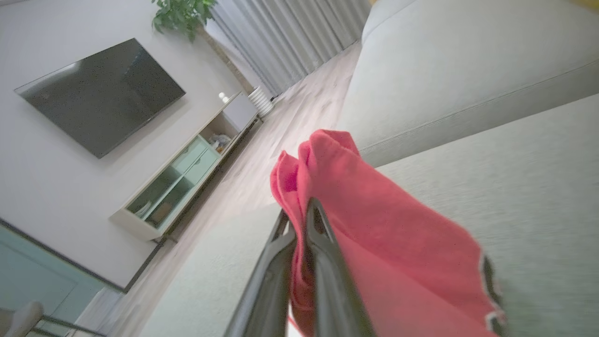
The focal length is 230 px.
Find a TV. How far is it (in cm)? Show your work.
Position in the image: (102, 94)
Edges: (77, 61), (132, 134)
Size in the image = √((132 − 77)² + (134 − 61)²) = 91 px
Physical size ≈ 73.8 cm
Distance = focal length × physical size / size in the image = 230 × 73.8 / 91 = 186.5 cm
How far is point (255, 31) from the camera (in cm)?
332.5
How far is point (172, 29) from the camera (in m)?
2.736
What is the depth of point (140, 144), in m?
2.188
